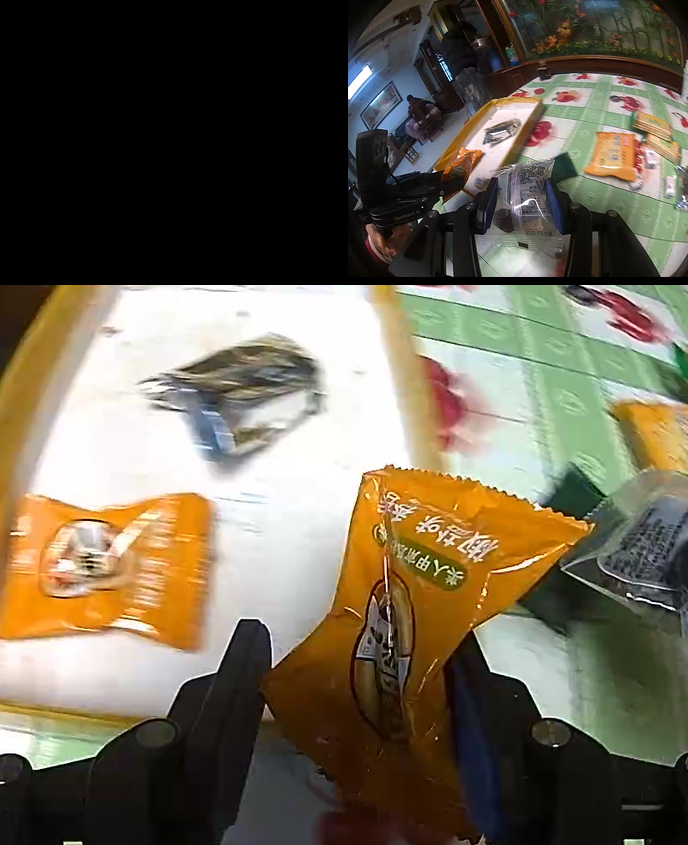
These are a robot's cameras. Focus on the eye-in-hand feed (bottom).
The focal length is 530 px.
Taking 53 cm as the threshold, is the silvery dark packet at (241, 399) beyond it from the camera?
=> Nope
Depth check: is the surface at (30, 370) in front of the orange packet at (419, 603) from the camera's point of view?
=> Nope
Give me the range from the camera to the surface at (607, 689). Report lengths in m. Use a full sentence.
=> From the lens, the surface at (607, 689) is about 0.199 m away.
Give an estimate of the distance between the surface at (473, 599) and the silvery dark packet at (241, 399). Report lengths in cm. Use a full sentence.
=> Measured in 3D, the distance from the surface at (473, 599) to the silvery dark packet at (241, 399) is 16.7 cm.
